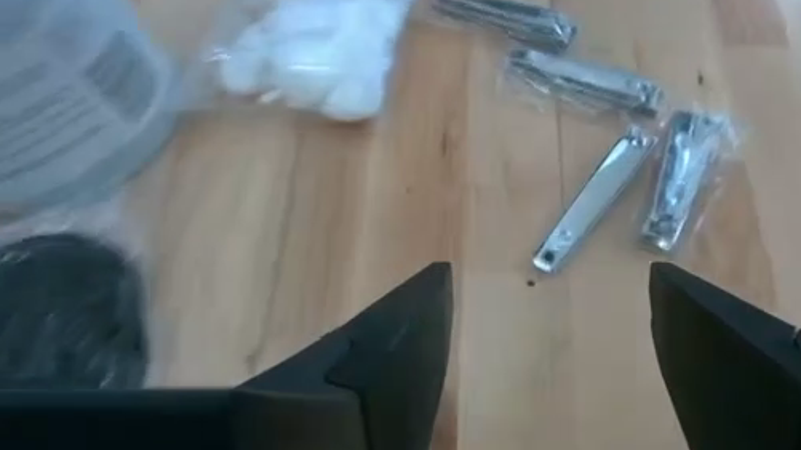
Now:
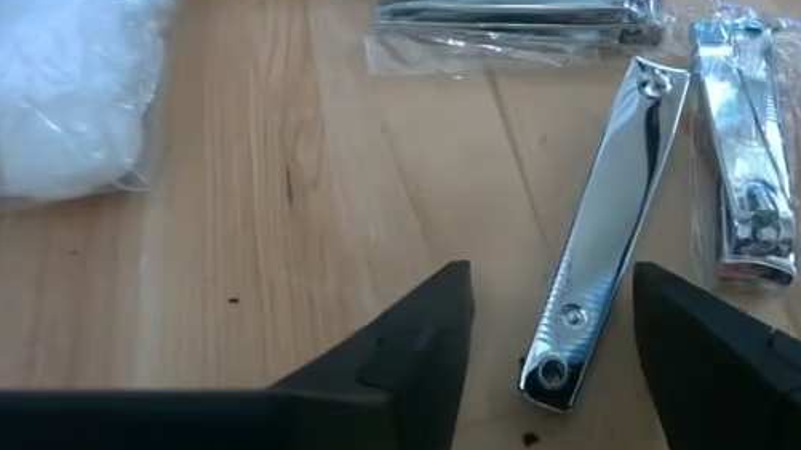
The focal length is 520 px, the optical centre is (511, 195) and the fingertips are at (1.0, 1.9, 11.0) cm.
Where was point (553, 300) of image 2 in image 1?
[558, 227]
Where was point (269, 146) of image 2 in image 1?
[437, 120]
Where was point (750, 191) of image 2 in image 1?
[665, 203]
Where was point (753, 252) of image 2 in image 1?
[656, 231]
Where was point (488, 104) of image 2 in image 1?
[553, 127]
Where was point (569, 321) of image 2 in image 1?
[563, 238]
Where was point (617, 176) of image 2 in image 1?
[606, 180]
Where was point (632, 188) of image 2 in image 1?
[611, 187]
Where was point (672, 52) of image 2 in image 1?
[658, 123]
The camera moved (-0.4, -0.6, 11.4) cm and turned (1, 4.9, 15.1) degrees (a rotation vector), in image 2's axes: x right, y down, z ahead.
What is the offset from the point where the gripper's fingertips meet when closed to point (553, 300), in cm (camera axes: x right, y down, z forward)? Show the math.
In image 1: (558, 227)
Lens distortion: small
Corrected for the turn = (558, 227) rotated by (-1, -4.9, -15.1) degrees = (522, 228)
Disparity in y = 228 - 300 = -72 px
Pixels from centre = 228 - 195 = 33 px
Depth = (focal length · move down - pixels from centre · move ahead) / disparity = (520 · (-0.6) - 33 · 11.4) / (-72) = (-312 - 376.2) / (-72) = -688.2 / (-72) = 9.6 cm
Right of the camera = (x - centre x) · depth / focal length = (553 - 511) · 9.6 / 520 = 0.8 cm
Down from the camera = (y - centre y) · depth / focal length = (300 - 195) · 9.6 / 520 = 1.9 cm
Offset = (right, down, depth) - fingertips = (0.8, 1.9, 9.6) - (1.0, 1.9, 11.0) = (-0.2, 0.0, -1.4) cm
Between the fingers? yes
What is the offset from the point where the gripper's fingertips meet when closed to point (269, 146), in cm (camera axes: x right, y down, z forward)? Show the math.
In image 1: (437, 120)
Lens distortion: small
Corrected for the turn = (437, 120) rotated by (-1, -4.9, -15.1) degrees = (375, 156)
Disparity in x = 375 - 269 = 106 px
Pixels from centre = 375 - 511 = -136 px
Depth = (focal length · move right - pixels from centre · move ahead) / disparity = (520 · (-0.4) - (-136) · 11.4) / 106 = (-208 - (-1550.4)) / 106 = 1342.4 / 106 = 12.7 cm
Right of the camera = (x - centre x) · depth / focal length = (269 - 511) · 12.7 / 520 = -5.9 cm
Down from the camera = (y - centre y) · depth / focal length = (146 - 195) · 12.7 / 520 = -1.2 cm
Offset = (right, down, depth) - fingertips = (-5.9, -1.2, 12.7) - (1.0, 1.9, 11.0) = (-6.9, -3.1, 1.7) cm
Between the fingers? no
